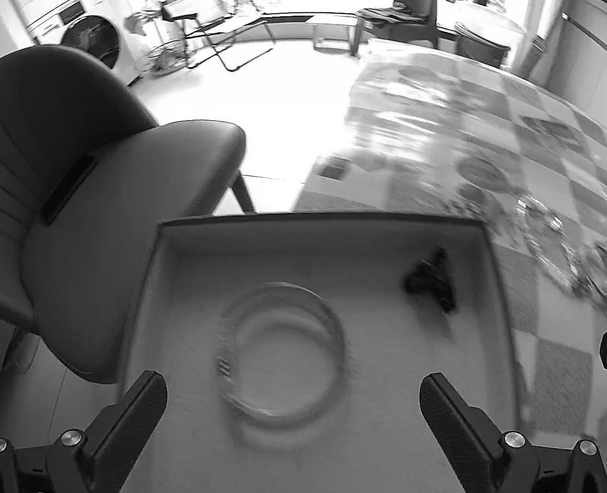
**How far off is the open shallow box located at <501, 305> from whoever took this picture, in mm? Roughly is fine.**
Roughly 141 mm.

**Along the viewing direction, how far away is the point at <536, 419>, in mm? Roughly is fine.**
Depth: 128 mm.

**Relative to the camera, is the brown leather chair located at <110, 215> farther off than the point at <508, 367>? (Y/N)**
Y

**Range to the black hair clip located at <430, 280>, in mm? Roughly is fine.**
The black hair clip located at <430, 280> sits about 168 mm away.

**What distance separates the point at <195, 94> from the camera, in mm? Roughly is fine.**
Roughly 1470 mm.

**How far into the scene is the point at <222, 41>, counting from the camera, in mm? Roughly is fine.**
Maybe 1436 mm.

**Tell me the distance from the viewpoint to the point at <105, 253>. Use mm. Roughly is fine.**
That's 377 mm.

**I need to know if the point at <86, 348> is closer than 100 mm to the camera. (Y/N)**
N

